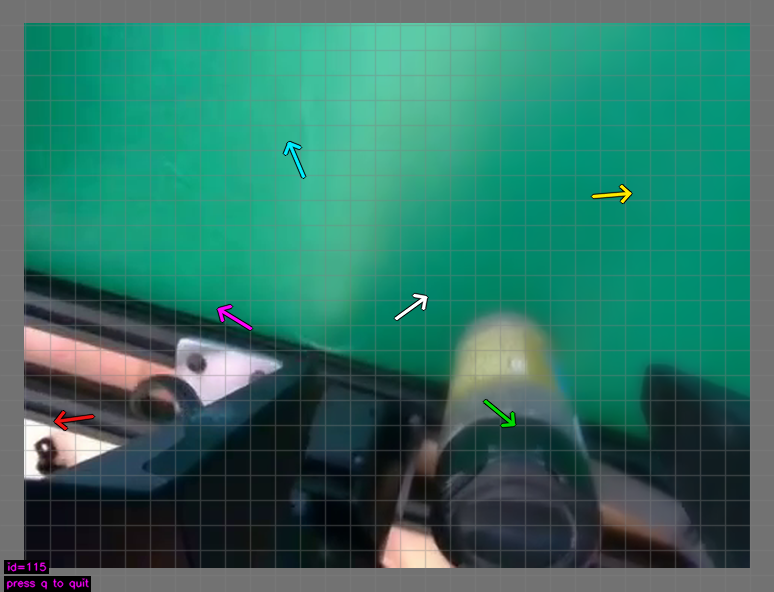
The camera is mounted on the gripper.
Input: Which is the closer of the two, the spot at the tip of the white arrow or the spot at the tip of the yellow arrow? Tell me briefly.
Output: The nearer one is the spot at the tip of the yellow arrow.
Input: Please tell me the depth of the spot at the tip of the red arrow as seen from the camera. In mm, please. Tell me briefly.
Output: That's 267 mm.
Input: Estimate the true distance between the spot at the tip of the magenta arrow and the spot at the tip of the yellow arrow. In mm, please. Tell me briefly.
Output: Roughly 192 mm.
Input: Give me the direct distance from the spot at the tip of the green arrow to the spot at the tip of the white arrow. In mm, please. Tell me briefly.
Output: Straight line: 98 mm.
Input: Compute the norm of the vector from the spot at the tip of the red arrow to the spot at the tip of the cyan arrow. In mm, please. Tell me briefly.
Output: Just about 195 mm.
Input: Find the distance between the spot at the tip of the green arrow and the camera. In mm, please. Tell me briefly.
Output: 132 mm or so.
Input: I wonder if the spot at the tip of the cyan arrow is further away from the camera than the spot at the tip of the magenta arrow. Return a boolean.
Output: false
